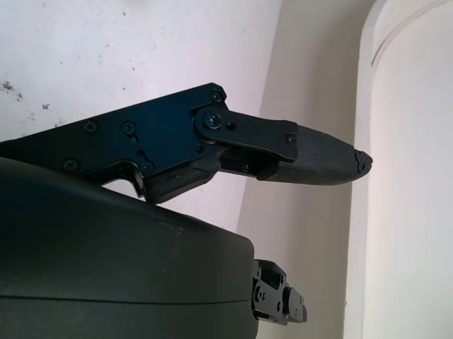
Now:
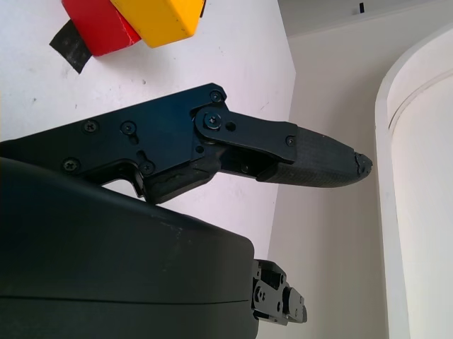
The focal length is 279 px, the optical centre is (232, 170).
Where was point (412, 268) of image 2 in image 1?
[377, 193]
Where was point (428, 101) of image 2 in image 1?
[416, 32]
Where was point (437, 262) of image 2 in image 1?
[400, 188]
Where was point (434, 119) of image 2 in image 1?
[419, 51]
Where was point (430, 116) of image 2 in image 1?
[415, 49]
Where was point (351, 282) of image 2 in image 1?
[322, 206]
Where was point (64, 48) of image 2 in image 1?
out of view
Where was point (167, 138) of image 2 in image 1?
on the gripper
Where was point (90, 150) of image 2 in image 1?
on the gripper
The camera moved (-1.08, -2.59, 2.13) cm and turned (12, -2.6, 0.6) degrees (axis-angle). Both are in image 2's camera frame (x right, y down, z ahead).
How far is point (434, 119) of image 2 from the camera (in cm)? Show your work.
Match in image 1: (419, 51)
Lens distortion: small
With the camera's turn undone = (419, 51) rotated by (-12, 2.6, -0.6) degrees = (424, 111)
Parallax in x = 424 − 434 = -10 px
Pixels from centre = 424 − 232 = 192 px
Depth = (focal length × move right − pixels from centre × move ahead) / parallax = (279 × (-1.08) − 192 × 2.13) / (-10) = (-301.32 − 408.96) / (-10) = -710.28 / (-10) = 71.0 cm
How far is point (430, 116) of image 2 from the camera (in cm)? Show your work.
Match in image 1: (415, 49)
Lens distortion: small
With the camera's turn undone = (415, 49) rotated by (-12, 2.6, -0.6) degrees = (420, 109)
Parallax in x = 420 − 430 = -10 px
Pixels from centre = 420 − 232 = 188 px
Depth = (focal length × move right − pixels from centre × move ahead) / parallax = (279 × (-1.08) − 188 × 2.13) / (-10) = (-301.32 − 400.44) / (-10) = -701.76 / (-10) = 70.2 cm
